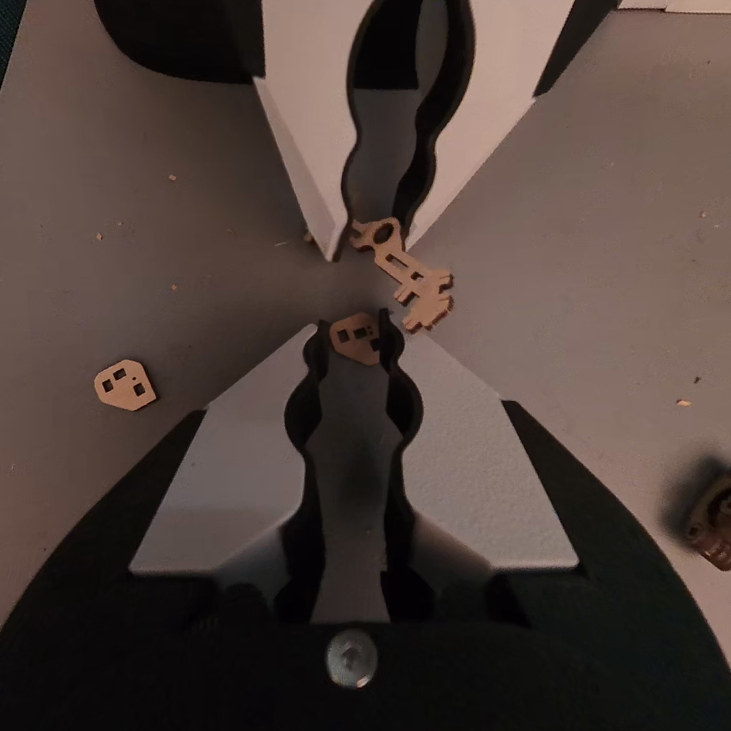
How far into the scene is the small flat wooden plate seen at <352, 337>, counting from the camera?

~15.1cm.

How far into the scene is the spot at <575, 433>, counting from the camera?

~14.7cm.

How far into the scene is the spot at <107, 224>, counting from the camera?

~16.9cm.

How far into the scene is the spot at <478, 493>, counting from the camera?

~7.6cm.

